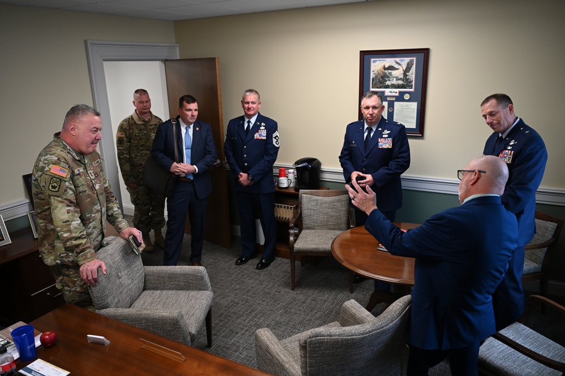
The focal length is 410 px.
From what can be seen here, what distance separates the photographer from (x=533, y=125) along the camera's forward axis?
3.33 m

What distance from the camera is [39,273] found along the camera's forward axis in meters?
3.07

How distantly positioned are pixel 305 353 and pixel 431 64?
291 cm

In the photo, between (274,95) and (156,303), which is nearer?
(156,303)

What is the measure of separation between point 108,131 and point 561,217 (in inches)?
164

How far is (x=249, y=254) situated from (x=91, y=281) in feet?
7.15

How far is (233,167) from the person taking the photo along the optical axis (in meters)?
4.05

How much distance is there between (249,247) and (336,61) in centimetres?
208

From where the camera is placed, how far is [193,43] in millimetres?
4773

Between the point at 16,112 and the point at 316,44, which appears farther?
the point at 316,44

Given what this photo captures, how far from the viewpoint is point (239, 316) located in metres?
3.25

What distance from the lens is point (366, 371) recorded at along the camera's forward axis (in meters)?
1.75

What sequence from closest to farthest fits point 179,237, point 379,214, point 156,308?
point 379,214 → point 156,308 → point 179,237

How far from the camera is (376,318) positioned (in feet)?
5.67

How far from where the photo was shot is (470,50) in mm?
3434

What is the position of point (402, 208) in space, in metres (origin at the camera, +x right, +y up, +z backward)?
(1.17, -0.20, -3.98)

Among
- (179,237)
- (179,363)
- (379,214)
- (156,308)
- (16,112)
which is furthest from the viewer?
(179,237)

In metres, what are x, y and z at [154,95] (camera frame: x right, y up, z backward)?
(-1.66, 1.19, -5.27)

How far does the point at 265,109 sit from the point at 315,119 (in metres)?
0.62

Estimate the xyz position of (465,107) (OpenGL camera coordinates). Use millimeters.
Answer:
(1583, 701, -3537)

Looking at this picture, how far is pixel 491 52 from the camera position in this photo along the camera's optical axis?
11.0 ft

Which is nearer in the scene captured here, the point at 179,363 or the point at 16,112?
the point at 179,363

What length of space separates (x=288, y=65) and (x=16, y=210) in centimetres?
282
